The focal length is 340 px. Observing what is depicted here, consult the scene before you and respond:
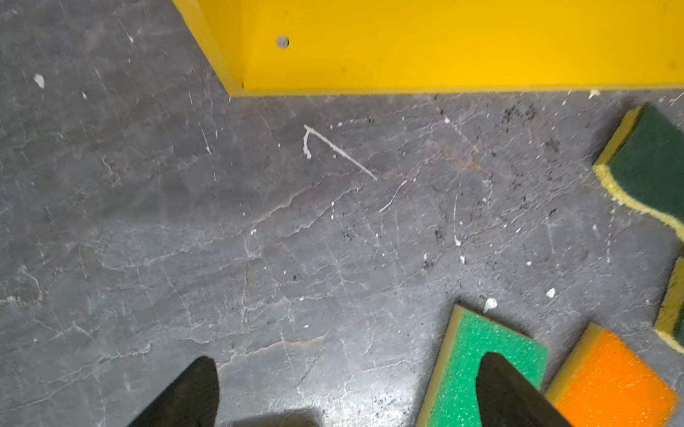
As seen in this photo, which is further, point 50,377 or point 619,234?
point 619,234

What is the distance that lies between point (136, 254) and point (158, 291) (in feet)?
0.10

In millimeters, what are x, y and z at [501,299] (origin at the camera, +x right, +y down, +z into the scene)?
(126, 62, 272)

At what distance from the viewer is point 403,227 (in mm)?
270

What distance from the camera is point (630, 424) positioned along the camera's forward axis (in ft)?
0.83

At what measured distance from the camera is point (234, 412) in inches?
9.95

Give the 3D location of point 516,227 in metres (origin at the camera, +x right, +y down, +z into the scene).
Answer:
(0.142, 0.010, 0.276)

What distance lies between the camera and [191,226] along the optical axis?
25.8cm

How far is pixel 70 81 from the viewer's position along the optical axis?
0.26 m

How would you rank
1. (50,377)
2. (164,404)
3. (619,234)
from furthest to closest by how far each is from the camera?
1. (619,234)
2. (50,377)
3. (164,404)

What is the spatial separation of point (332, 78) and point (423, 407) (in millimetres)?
240

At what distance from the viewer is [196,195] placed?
26.0cm

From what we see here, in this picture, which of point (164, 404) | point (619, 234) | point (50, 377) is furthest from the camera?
point (619, 234)

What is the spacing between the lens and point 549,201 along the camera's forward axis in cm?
28.0

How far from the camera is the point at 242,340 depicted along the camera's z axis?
0.26 m

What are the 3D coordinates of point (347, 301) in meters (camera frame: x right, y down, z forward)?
(0.004, 0.061, 0.263)

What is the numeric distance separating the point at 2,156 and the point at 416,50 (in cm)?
32.1

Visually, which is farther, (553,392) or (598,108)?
(598,108)

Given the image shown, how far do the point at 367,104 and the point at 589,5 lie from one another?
0.708 ft

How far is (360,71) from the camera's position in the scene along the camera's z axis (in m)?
0.27

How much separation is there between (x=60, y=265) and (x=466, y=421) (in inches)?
11.87

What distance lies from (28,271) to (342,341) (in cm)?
22.6

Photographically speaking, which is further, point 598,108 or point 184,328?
point 598,108
